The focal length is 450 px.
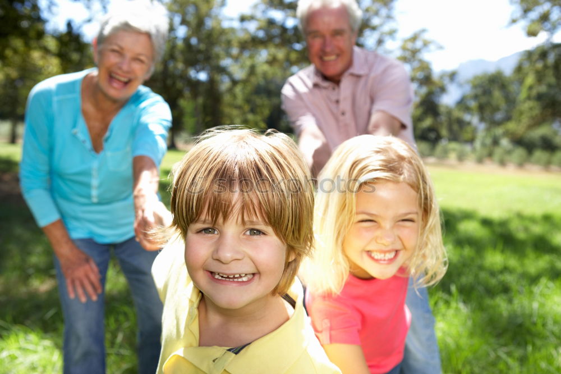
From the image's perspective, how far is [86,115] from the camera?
2.20m

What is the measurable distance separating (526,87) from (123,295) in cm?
1941

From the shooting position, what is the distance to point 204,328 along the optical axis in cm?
134

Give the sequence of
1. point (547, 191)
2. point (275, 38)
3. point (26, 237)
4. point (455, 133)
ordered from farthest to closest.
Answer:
point (455, 133) > point (275, 38) > point (547, 191) > point (26, 237)

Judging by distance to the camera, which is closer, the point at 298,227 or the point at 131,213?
the point at 298,227

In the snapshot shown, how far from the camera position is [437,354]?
2.08m

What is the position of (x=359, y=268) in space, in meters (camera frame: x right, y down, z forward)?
(0.29, 0.30, 1.66)

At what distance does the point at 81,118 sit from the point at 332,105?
1.31 m

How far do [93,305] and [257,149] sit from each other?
1.34m

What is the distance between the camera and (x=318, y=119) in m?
2.54

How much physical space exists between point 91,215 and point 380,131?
1462 millimetres

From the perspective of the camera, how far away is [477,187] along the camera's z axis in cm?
1390

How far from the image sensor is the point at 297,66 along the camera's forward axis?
1695 centimetres

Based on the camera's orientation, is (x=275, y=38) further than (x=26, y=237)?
Yes

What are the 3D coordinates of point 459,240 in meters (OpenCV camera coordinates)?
(2.15, 0.64, 5.45)

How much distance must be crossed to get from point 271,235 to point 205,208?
0.62 ft

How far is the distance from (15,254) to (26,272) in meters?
0.64

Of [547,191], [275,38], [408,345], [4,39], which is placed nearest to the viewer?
[408,345]

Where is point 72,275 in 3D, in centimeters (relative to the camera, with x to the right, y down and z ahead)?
(-95, 40, 207)

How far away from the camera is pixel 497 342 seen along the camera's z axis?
116 inches

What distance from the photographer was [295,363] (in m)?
1.16

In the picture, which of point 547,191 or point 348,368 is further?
point 547,191

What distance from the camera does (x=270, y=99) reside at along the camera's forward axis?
27.4 m
